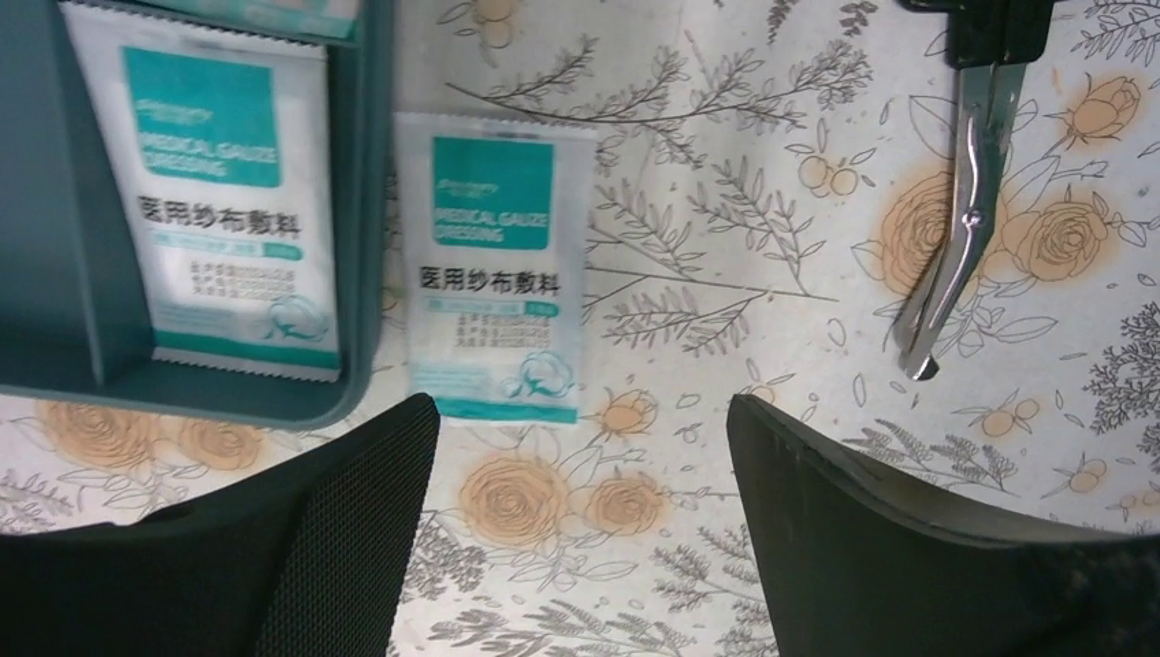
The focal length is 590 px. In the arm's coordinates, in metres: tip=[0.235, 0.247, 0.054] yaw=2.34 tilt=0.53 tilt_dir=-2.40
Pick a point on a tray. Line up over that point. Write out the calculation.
Tray: pixel (110, 372)
Spot straight below the gripper: (582, 339)
Gap right in the image ~ -0.141 m
Gap up in the image ~ 0.000 m
Image right, in the arm's axes = (cos(yaw), sin(yaw)) = (cos(2.34), sin(2.34)) = (-0.696, 0.718)
Image up, in the arm's axes = (-sin(yaw), cos(yaw)) = (-0.718, -0.696)
Move = gap right * image right + gap up * image up = -0.141 * (-0.696, 0.718) + 0.000 * (-0.718, -0.696) = (0.098, -0.101) m
Goal = tip + move = (0.235, 0.247) + (0.098, -0.101) = (0.333, 0.146) m
Length of the move = sqrt(0.098**2 + (-0.101)**2) = 0.141 m
Lined up already (within 0.02 m)? 0.141 >= 0.02, so no
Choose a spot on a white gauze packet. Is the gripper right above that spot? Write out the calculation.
White gauze packet: pixel (207, 96)
Spot straight below the gripper: (582, 339)
Gap right in the image ~ -0.097 m
Gap up in the image ~ 0.076 m
Image right, in the arm's axes = (cos(yaw), sin(yaw)) = (cos(2.34), sin(2.34)) = (-0.696, 0.718)
Image up, in the arm's axes = (-sin(yaw), cos(yaw)) = (-0.718, -0.696)
Move = gap right * image right + gap up * image up = -0.097 * (-0.696, 0.718) + 0.076 * (-0.718, -0.696) = (0.013, -0.123) m
Goal = tip + move = (0.235, 0.247) + (0.013, -0.123) = (0.248, 0.124) m
Length of the move = sqrt(0.013**2 + (-0.123)**2) = 0.124 m
Lined up (within 0.02 m)? 0.124 >= 0.02, so no
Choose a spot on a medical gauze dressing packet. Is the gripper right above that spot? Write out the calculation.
Medical gauze dressing packet: pixel (493, 174)
Spot straight below the gripper: (582, 339)
Gap right in the image ~ -0.026 m
Gap up in the image ~ 0.054 m
Image right, in the arm's axes = (cos(yaw), sin(yaw)) = (cos(2.34), sin(2.34)) = (-0.696, 0.718)
Image up, in the arm's axes = (-sin(yaw), cos(yaw)) = (-0.718, -0.696)
Move = gap right * image right + gap up * image up = -0.026 * (-0.696, 0.718) + 0.054 * (-0.718, -0.696) = (-0.021, -0.056) m
Goal = tip + move = (0.235, 0.247) + (-0.021, -0.056) = (0.214, 0.191) m
Length of the move = sqrt((-0.021)**2 + (-0.056)**2) = 0.060 m
Lined up (within 0.02 m)? 0.060 >= 0.02, so no
